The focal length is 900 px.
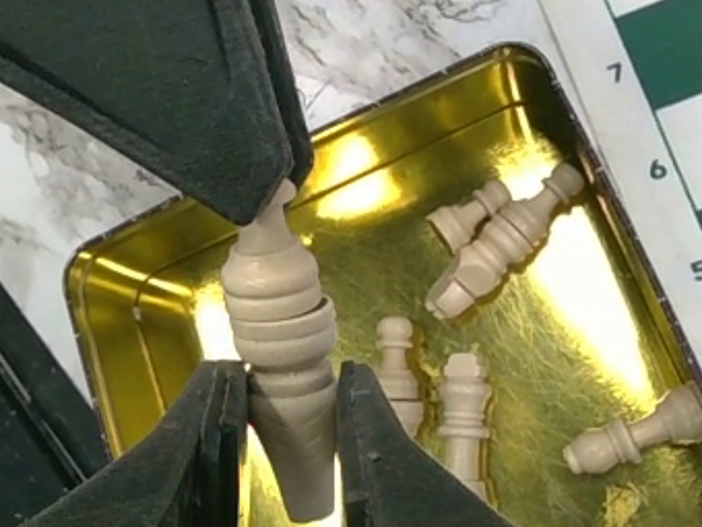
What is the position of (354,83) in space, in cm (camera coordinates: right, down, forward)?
(0.1, -6.8, 33.9)

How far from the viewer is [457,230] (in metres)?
0.297

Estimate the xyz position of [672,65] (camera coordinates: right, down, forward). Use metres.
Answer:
(0.108, -0.067, 0.306)

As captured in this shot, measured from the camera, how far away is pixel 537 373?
11.58 inches

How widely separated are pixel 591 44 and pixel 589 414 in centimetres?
12.8

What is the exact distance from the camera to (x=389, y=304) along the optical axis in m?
0.312

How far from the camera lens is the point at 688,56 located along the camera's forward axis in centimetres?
30.5

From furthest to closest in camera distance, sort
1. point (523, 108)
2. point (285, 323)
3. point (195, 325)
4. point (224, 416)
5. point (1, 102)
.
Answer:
point (1, 102), point (195, 325), point (523, 108), point (285, 323), point (224, 416)

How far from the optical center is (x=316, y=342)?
140 mm

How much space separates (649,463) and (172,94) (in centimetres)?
21.1

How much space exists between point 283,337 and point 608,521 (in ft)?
0.591

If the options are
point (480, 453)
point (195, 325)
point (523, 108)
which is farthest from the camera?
point (195, 325)

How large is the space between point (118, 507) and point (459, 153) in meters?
0.246

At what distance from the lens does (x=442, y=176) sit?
0.316 metres

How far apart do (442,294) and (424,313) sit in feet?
0.054

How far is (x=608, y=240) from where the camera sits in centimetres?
29.6

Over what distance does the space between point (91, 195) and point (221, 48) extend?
251 mm

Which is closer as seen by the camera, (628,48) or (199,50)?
(199,50)

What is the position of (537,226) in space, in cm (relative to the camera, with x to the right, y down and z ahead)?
(6.0, -1.2, 29.3)

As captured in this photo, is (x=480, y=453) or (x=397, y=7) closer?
(x=480, y=453)

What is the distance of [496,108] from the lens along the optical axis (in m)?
0.312

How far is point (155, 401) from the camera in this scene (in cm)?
30.2

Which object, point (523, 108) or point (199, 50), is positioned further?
point (523, 108)
